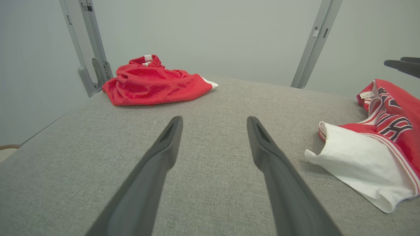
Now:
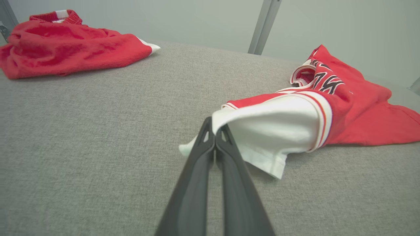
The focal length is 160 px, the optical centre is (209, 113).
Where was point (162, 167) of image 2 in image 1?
[225, 186]
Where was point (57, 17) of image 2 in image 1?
[145, 60]
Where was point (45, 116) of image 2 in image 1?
[142, 136]
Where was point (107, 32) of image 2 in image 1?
[181, 73]
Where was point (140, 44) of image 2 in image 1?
[203, 82]
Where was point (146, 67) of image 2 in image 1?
[208, 101]
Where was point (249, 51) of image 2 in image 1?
[292, 85]
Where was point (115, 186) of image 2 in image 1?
[192, 195]
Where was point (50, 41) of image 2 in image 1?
[146, 81]
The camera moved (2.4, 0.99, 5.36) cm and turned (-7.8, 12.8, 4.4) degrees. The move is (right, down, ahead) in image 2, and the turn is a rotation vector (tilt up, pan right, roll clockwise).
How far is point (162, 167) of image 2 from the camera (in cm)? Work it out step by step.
Same point in image 1: (225, 186)
Lens distortion: small
Corrected for the turn = (225, 186) rotated by (7.8, -12.8, -4.4) degrees = (194, 161)
Disparity in x = 194 - 162 = 32 px
Pixels from centre = 194 - 209 = -15 px
Depth = (focal length * move right - pixels from centre * move ahead) / disparity = (160 * 2.4 - (-15) * 5.36) / 32 = (384 - (-80.4)) / 32 = 464.4 / 32 = 14.5 cm
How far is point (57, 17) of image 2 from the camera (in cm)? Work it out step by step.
Same point in image 1: (145, 60)
Lens distortion: too large to triangulate
Depth ~ 26.5 cm
